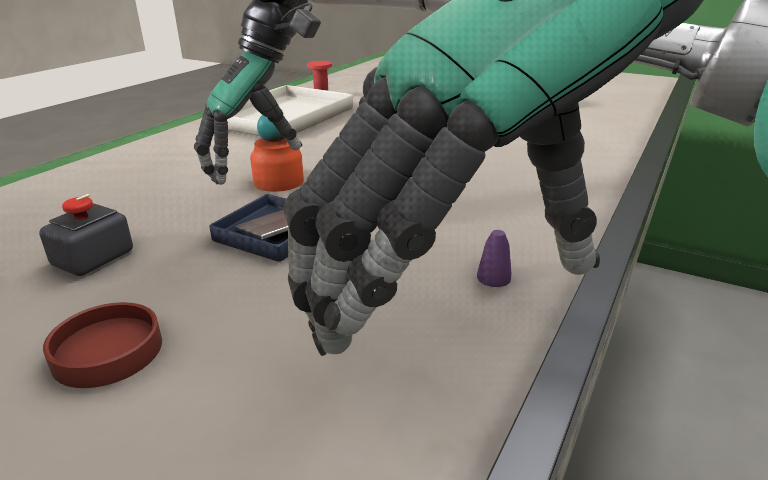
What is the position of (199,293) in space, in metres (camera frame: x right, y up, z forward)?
(-0.230, -0.067, 0.698)

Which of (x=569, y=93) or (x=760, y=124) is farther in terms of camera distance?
(x=760, y=124)

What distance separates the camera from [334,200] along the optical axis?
18.1 cm

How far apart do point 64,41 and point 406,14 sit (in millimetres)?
3821

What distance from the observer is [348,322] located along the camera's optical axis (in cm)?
17.8

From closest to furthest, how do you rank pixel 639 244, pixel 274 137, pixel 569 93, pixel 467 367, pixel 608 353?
pixel 569 93, pixel 467 367, pixel 639 244, pixel 274 137, pixel 608 353

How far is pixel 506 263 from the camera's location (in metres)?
0.697

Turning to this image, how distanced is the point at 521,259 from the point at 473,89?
0.637 metres

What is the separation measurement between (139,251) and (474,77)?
2.413ft

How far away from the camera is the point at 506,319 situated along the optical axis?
2.121 ft

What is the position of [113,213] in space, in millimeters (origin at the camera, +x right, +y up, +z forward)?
(-366, 36, 759)

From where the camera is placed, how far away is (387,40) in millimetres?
5092

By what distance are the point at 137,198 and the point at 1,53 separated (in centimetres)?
595.6

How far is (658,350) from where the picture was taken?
1.894 m

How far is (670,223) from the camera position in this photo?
2.291 m

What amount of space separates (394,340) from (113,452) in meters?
0.287

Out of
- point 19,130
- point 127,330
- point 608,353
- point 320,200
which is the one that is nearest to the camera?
point 320,200

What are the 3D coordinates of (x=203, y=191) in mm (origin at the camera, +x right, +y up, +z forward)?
(-314, 84, 977)

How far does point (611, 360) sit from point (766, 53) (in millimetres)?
1555

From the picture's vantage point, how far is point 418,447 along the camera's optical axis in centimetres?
48.6

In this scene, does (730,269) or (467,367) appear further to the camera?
(730,269)

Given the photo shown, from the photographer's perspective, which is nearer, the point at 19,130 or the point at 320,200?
the point at 320,200

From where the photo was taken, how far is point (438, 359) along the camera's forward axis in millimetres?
587
